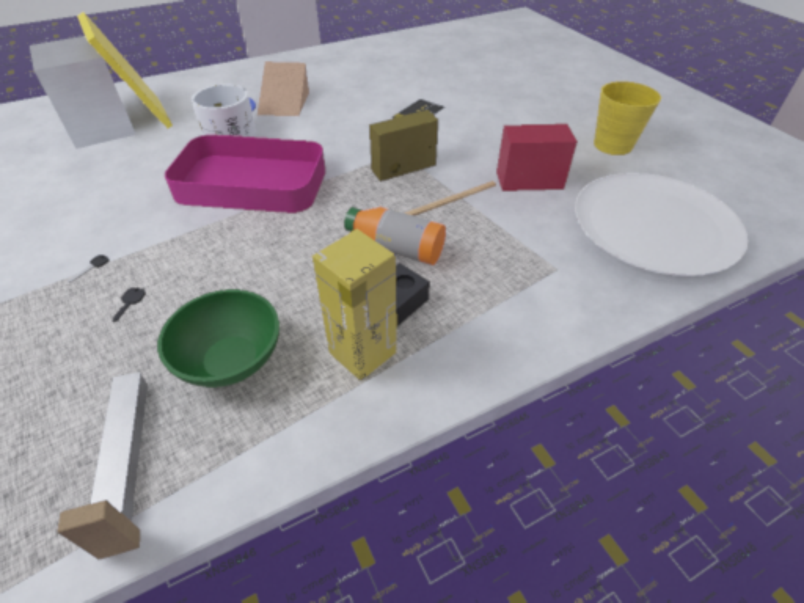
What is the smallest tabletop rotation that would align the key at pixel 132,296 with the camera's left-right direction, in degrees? 78 degrees
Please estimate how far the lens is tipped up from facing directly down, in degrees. 43 degrees
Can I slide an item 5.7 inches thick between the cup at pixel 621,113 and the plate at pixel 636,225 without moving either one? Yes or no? No
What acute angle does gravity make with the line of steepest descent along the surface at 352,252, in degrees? 90 degrees
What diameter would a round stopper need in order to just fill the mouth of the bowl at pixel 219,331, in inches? 4.0 inches
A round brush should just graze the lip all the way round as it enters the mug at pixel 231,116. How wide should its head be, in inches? 2.9 inches
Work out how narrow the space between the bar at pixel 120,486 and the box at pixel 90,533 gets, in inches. 0.3 inches
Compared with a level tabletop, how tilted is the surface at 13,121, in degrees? 0 degrees
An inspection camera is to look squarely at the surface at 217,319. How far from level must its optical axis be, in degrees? 40 degrees
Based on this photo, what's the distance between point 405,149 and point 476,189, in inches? 4.4 inches
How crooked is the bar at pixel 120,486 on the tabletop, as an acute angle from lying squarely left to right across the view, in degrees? 76 degrees
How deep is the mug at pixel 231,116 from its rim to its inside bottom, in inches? 2.4 inches
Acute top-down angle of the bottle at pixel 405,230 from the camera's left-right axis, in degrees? 25 degrees
